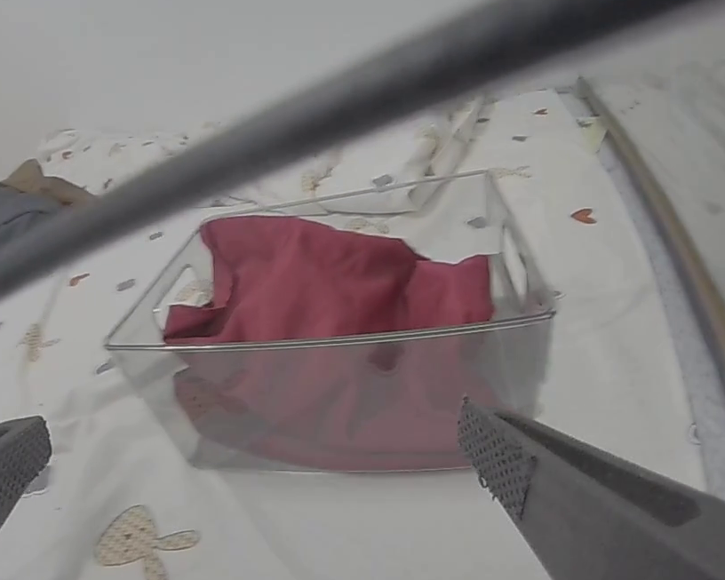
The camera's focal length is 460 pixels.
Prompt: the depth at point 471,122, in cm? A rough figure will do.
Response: I'd say 98 cm.

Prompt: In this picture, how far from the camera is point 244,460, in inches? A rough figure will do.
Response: Somewhere near 15 in.

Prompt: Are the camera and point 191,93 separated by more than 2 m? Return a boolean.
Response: false

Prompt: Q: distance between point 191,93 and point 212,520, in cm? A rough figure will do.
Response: Roughly 145 cm.

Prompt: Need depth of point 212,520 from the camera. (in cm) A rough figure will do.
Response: 34 cm.

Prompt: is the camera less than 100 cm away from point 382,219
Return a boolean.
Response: true

